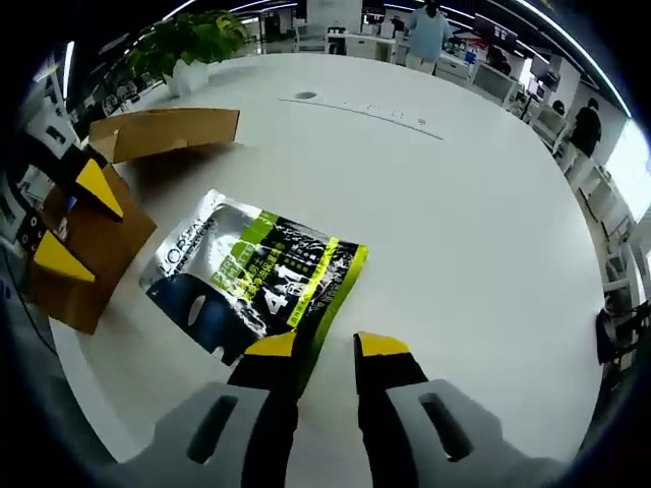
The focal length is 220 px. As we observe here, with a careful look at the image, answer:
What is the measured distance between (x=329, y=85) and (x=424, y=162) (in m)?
0.30

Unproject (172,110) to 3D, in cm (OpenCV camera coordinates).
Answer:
(-25.6, -21.6, 23.7)

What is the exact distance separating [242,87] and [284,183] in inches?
15.73

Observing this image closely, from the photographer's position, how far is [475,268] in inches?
6.09

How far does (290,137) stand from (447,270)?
0.754 feet

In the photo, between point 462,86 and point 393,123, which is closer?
point 393,123

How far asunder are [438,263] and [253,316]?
14.6 centimetres

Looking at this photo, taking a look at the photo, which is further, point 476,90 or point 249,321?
point 476,90

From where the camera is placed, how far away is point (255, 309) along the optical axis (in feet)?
0.45

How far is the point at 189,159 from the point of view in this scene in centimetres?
23.2

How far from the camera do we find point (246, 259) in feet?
0.51

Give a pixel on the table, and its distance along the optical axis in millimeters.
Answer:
(458, 202), 195 millimeters

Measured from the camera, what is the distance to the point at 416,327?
0.430 feet

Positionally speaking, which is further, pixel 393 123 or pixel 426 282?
pixel 393 123

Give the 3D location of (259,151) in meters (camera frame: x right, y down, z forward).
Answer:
(-0.079, -0.105, 0.230)

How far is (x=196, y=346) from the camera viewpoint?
11.9 cm

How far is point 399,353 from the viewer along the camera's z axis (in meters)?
0.08

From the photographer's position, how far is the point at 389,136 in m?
0.25
